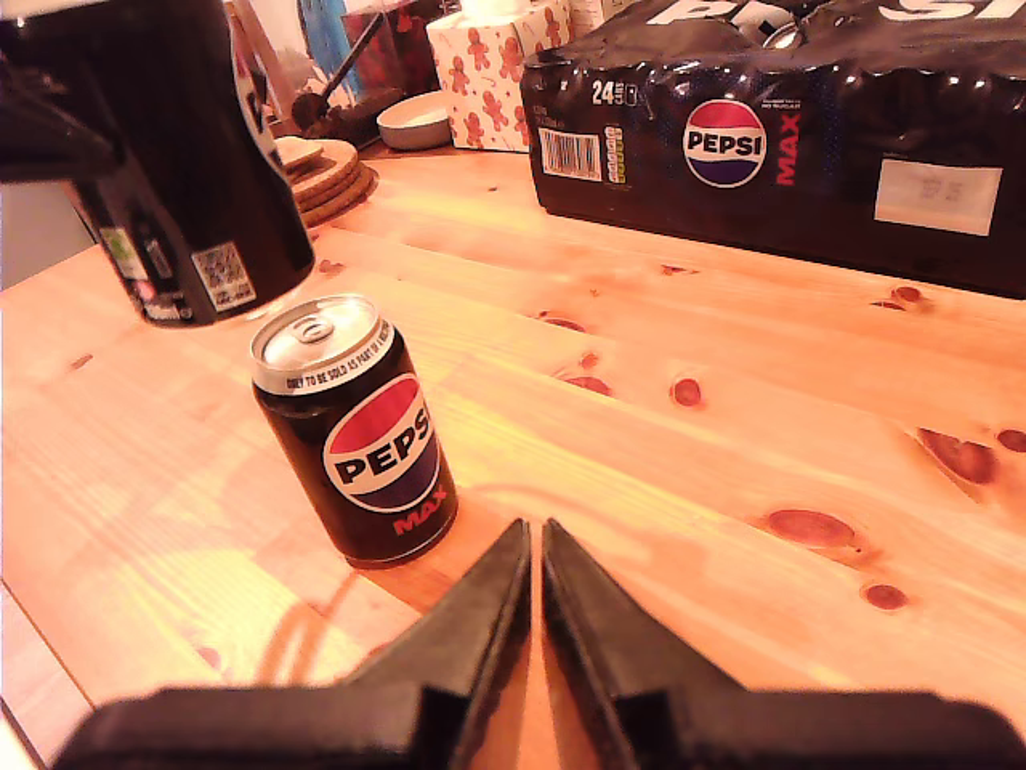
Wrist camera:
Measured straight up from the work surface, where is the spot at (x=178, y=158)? It's 20 cm up.
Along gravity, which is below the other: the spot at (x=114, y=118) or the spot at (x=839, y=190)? It's the spot at (x=839, y=190).
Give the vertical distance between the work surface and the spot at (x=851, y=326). It's 0 cm up.
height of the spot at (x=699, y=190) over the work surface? Its height is 4 cm.
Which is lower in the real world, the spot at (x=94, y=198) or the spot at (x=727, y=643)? The spot at (x=727, y=643) is lower.
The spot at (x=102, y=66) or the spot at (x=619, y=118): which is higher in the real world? It's the spot at (x=102, y=66).
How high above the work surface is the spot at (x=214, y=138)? It's 20 cm up.
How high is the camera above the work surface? It's 26 cm up.
